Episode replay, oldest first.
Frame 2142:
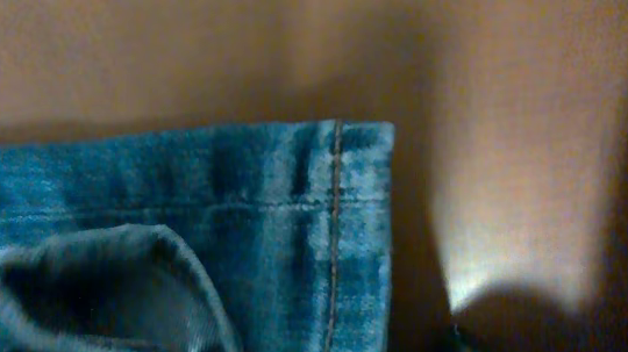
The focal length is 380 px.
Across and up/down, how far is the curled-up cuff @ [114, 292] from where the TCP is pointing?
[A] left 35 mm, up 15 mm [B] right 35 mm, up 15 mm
[A] left 35 mm, up 15 mm
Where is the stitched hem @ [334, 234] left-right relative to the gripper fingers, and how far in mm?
right 16 mm
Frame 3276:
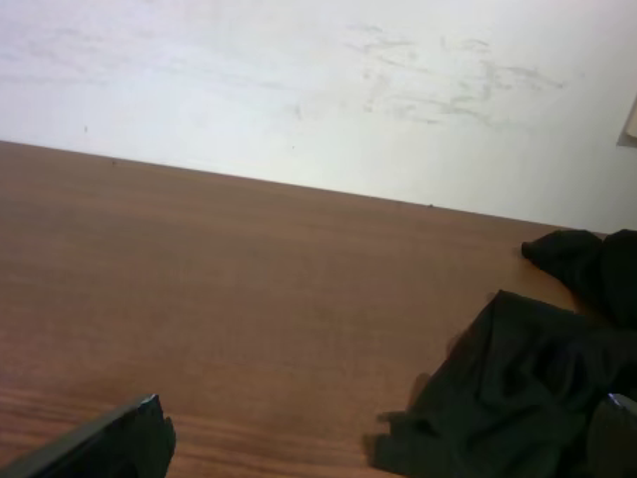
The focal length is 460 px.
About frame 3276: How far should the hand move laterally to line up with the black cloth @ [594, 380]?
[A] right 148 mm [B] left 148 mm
[A] right 148 mm
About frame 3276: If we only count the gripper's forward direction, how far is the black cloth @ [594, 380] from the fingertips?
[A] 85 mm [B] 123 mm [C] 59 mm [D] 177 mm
[D] 177 mm
